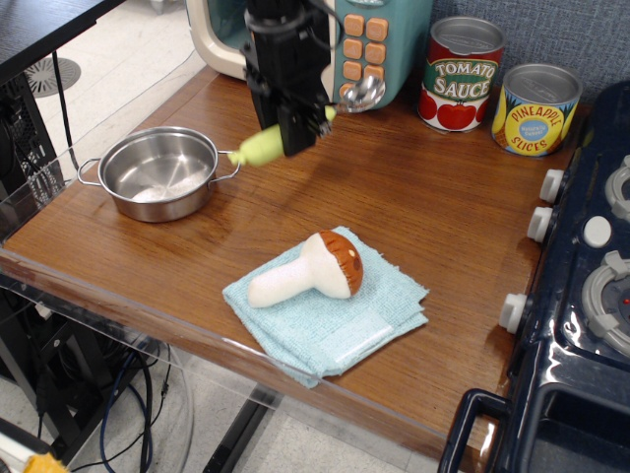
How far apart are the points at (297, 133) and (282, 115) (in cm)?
1.7
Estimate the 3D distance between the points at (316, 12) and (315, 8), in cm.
0.3
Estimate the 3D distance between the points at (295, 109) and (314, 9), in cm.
6.9
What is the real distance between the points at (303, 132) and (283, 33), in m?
0.082
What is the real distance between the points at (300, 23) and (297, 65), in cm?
3.2
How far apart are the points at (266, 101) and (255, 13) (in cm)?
8.0
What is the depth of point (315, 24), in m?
0.413
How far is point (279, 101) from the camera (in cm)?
45.4
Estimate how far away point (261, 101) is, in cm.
46.0
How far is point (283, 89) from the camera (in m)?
0.424
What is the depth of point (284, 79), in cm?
42.4
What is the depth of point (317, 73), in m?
0.432
